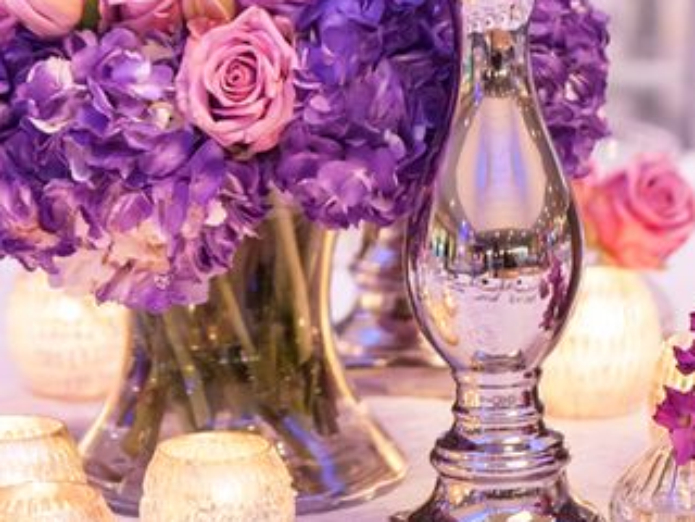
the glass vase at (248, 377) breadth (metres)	0.12
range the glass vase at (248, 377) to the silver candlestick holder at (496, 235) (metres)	0.19
